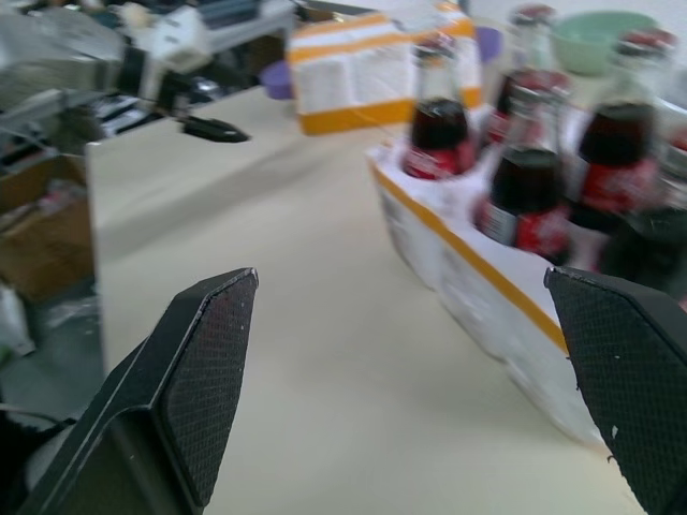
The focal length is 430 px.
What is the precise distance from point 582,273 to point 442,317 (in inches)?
9.86

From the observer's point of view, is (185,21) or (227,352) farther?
(185,21)

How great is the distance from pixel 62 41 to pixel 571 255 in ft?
1.460

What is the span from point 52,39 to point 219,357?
419 mm

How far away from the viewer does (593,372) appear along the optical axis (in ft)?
0.274

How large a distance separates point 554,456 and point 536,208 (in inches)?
5.81

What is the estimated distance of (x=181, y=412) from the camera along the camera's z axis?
6.1 cm

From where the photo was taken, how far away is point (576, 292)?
8.9cm

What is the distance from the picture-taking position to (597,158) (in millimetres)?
268

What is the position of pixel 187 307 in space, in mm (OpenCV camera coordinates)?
(-26, 9, 72)

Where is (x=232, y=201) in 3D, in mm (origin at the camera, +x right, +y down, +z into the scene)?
(-128, -68, 509)

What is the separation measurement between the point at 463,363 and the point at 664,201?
167 mm

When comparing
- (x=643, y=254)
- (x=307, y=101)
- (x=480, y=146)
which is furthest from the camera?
(x=307, y=101)

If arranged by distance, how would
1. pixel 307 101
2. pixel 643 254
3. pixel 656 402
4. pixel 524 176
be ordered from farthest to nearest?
pixel 307 101
pixel 524 176
pixel 643 254
pixel 656 402

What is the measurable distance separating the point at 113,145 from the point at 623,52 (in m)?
0.699

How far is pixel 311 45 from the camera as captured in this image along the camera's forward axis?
0.556 meters

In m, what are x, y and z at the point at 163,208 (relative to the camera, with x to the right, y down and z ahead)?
(-0.217, -0.060, 0.523)

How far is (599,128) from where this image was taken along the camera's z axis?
0.263m

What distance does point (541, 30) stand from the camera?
0.964ft

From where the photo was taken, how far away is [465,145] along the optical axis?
310 millimetres

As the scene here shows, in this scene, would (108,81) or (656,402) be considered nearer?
(656,402)

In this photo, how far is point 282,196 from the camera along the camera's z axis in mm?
497

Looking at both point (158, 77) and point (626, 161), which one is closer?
point (626, 161)
